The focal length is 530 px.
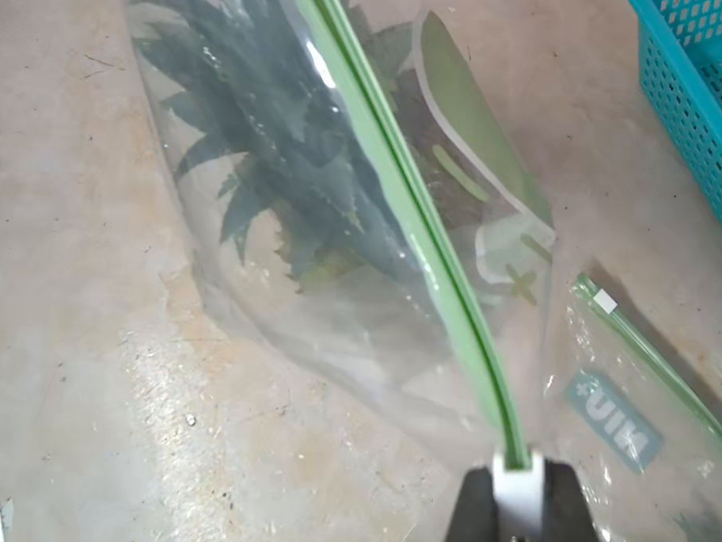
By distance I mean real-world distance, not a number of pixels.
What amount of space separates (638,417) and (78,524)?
1.110 feet

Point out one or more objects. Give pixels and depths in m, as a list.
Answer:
- white slider (517, 481): 0.085 m
- pale-blue printed label (612, 424): 0.325 m

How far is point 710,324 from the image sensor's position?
1.070 ft

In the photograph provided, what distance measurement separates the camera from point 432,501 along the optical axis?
13.36 inches

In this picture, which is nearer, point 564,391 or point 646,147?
point 564,391

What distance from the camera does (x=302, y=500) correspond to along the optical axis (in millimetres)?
356

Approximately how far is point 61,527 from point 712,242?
445mm

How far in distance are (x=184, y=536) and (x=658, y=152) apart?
0.396 m

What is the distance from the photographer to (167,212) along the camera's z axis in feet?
1.428

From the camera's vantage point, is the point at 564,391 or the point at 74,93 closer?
the point at 564,391

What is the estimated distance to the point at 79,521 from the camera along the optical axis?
38.1cm

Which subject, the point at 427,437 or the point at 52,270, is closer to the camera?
the point at 427,437

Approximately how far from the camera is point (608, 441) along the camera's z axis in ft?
1.060

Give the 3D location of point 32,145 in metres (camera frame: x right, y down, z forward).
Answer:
(-0.233, -0.091, 0.475)

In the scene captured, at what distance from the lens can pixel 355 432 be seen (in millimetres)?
361

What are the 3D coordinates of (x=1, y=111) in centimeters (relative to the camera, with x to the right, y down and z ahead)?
(-26.1, -11.8, 49.0)

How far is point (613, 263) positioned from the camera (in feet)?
1.160

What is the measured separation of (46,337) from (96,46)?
0.224 metres
